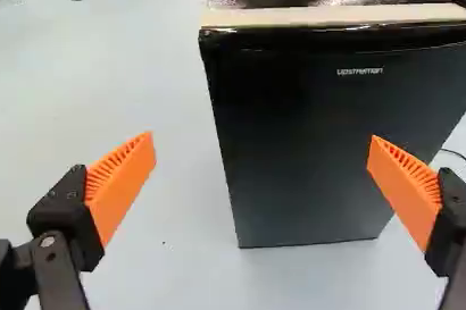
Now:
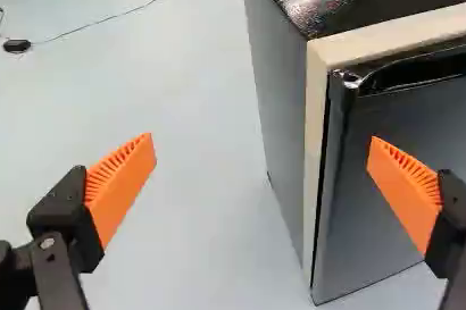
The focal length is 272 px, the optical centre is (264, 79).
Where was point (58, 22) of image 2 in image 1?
out of view
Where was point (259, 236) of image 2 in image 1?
[214, 185]
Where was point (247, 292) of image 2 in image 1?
[189, 222]
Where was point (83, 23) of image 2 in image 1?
out of view
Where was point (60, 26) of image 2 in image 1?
out of view
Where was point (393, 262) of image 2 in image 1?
[306, 228]
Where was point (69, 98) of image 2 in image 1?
[103, 44]
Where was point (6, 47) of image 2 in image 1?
out of view
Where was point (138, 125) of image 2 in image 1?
[149, 77]
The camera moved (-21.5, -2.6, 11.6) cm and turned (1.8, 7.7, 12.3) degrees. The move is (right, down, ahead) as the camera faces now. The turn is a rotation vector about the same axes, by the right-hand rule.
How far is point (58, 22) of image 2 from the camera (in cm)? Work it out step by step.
Same point in image 1: out of view, so can't triangulate
Estimated depth ≈ 227.0 cm
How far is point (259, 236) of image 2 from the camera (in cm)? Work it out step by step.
Same point in image 1: (214, 185)
Lens distortion: small
With the camera's turn undone = (214, 185) rotated by (-1.8, -7.7, -12.3) degrees = (200, 211)
Shift in x = 200 − 259 = -59 px
Pixels from centre = 200 − 264 = -64 px
Depth = (focal length × move right − pixels from centre × move ahead) / shift = (272 × (-21.5) − (-64) × 11.6) / (-59) = (-5848 − (-742.4)) / (-59) = -5105.6 / (-59) = 86.5 cm
